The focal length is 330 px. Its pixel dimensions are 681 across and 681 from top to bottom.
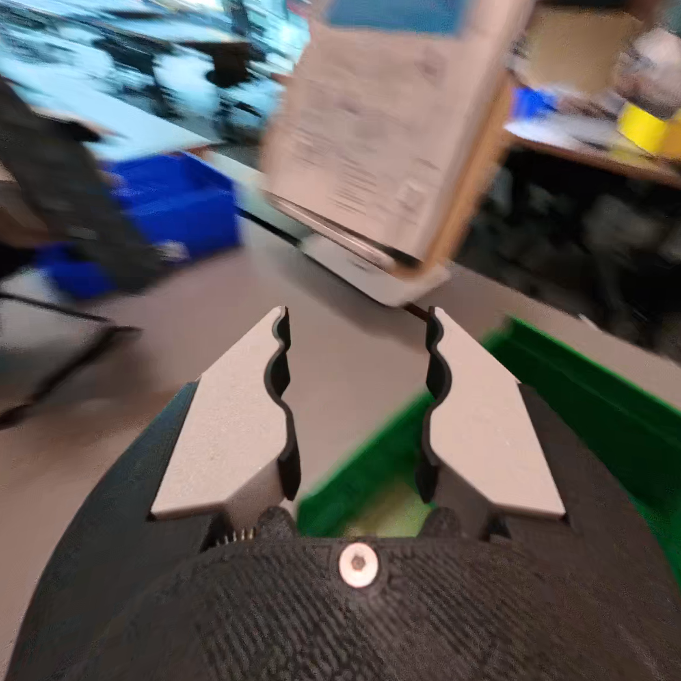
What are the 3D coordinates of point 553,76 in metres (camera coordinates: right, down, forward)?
(0.831, -1.019, 1.208)

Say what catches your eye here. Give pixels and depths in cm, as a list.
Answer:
- cardboard stand (386, 116): 38.6 cm
- green bin (602, 402): 30.0 cm
- blue bin (179, 208): 48.8 cm

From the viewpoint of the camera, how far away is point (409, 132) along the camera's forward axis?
14.67 inches

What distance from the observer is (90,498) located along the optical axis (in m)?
0.066

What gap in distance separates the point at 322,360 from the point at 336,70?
374mm

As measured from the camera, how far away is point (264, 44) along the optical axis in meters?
4.059

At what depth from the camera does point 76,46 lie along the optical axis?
13.548 feet

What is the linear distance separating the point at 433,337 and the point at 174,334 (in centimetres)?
41.2

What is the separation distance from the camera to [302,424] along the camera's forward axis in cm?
35.9

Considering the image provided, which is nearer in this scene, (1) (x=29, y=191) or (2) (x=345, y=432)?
(1) (x=29, y=191)

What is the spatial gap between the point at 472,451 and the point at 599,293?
2170 mm

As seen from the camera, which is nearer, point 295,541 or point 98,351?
point 295,541

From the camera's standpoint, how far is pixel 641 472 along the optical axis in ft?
0.963

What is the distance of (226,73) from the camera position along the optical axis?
3174 millimetres

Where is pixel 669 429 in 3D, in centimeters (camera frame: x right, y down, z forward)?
(28.4, 7.7, 26.5)

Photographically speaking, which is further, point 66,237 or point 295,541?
point 66,237

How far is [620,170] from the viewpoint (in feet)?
3.627

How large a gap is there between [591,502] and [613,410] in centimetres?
31.7
